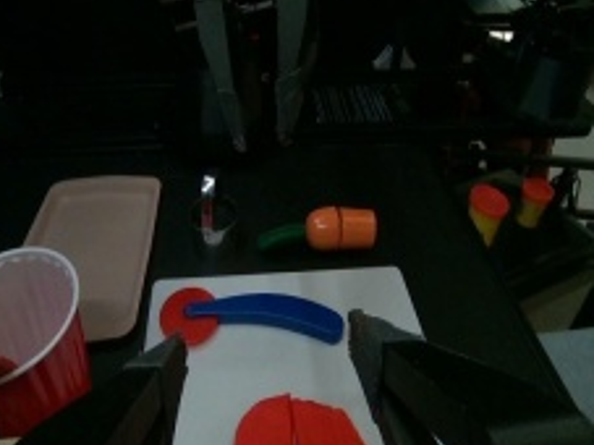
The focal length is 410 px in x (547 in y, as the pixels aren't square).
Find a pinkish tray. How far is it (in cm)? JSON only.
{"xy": [90, 218], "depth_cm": 51.3}
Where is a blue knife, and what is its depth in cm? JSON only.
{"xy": [260, 320], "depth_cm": 40.9}
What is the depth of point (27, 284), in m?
0.319
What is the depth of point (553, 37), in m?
0.628
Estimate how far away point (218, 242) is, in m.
0.465
